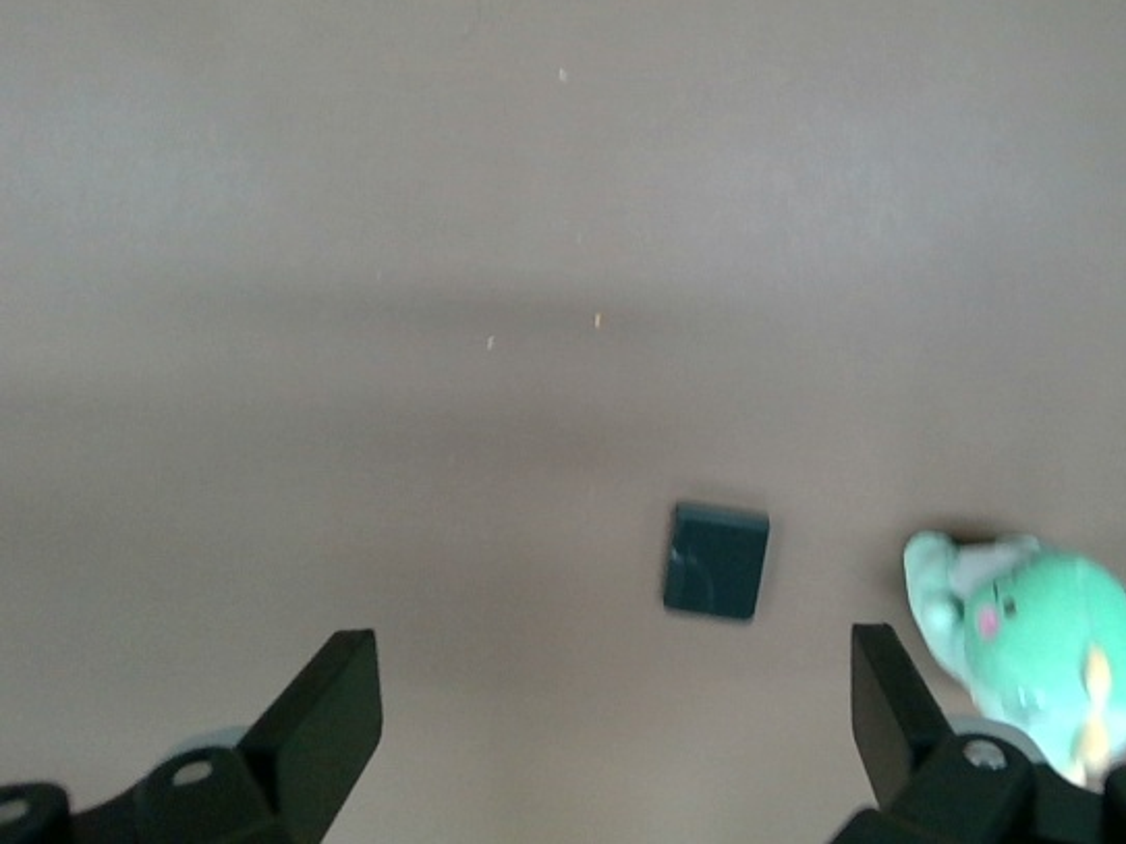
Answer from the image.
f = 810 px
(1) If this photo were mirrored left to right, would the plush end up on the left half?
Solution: yes
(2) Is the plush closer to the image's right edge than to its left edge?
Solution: yes
